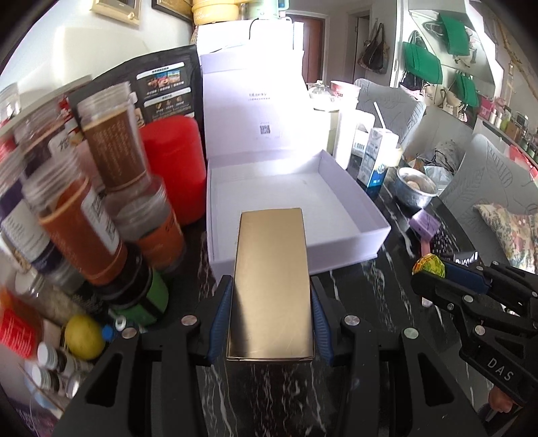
Prompt: I need the width of the gold rectangular box located at (271, 279). Use millimetres. Roughly is fine. Spell it out.
Response: forty-three millimetres

Prompt: Which one is farther, camera-wise: the open white gift box located at (350, 202) or the red canister?
Response: the open white gift box

Prompt: Which sits further from the lens, the milk carton or the lollipop?
Response: the milk carton

